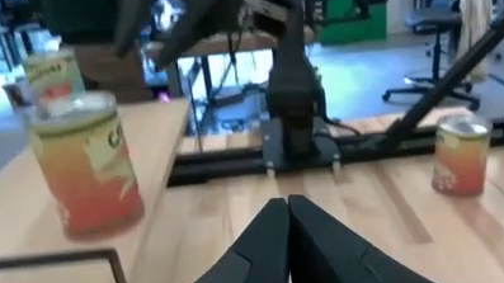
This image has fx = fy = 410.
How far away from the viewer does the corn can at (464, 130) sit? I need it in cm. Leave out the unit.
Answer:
53.1
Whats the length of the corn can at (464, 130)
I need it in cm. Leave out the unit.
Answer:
11.0
